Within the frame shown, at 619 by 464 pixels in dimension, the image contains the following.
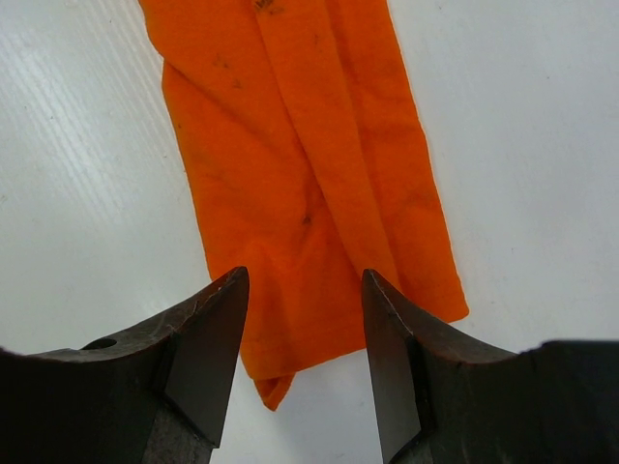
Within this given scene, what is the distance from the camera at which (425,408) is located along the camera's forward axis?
0.063m

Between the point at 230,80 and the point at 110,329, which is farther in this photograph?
the point at 110,329

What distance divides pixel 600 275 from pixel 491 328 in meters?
0.072

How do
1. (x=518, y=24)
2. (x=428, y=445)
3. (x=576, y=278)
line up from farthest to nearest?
(x=576, y=278) → (x=518, y=24) → (x=428, y=445)

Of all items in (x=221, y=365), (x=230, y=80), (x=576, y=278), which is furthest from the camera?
(x=576, y=278)

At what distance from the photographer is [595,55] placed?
0.204 m

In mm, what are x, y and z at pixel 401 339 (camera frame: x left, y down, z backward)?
(-18, 23, -80)

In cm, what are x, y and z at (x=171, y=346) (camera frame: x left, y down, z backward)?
(2.9, 2.4, -7.6)

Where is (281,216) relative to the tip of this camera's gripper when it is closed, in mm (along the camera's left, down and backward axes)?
(13, -26, -46)

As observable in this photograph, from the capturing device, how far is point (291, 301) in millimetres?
200

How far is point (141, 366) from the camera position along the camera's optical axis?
62 millimetres

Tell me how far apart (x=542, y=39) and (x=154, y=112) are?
0.691 ft

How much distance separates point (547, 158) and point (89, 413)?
236 millimetres

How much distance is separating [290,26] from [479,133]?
115mm

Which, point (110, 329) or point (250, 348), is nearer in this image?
point (250, 348)

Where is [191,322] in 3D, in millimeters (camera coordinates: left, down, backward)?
(30, 22, -89)

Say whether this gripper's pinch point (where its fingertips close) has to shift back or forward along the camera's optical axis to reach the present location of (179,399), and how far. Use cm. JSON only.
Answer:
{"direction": "back", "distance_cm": 7.0}

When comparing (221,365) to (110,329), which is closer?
(221,365)

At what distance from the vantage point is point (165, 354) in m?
0.073

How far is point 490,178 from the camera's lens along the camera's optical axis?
0.696ft

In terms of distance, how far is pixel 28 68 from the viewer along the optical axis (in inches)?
7.56

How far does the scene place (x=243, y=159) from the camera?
18.4cm

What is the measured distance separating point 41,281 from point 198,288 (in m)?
0.087

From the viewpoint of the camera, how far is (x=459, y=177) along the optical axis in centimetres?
21.1

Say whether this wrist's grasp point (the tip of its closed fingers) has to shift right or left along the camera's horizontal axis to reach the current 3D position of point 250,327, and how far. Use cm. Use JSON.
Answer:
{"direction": "left", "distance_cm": 2.9}

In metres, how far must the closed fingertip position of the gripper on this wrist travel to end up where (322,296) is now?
0.060
